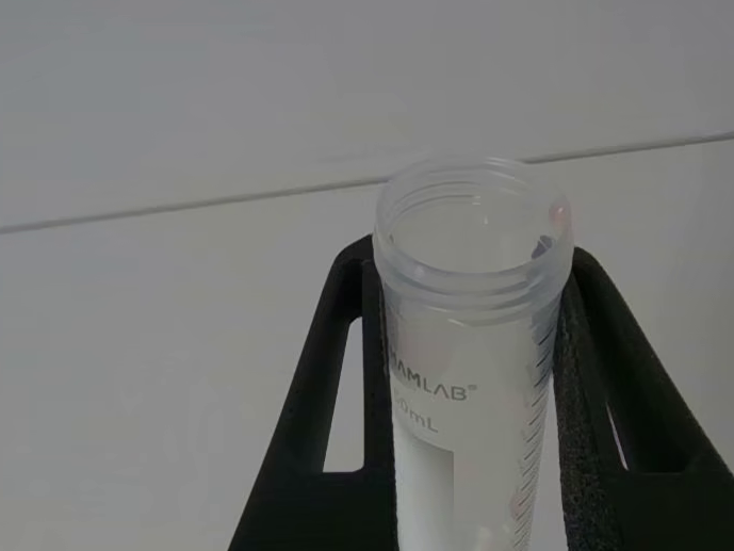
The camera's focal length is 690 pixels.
The distance between the lens and the point at <294, 73> is 46 centimeters.
Relative to the camera, the point at <703, 521> sits at a depth of 7 centimeters.
The point at <375, 61> has a depth from the camera of 45 centimeters.
Measured in 3D, the distance from the point at <375, 61> to the point at <451, 210> is 34 centimeters.
The camera depth at the point at <451, 210> is 13 centimeters.
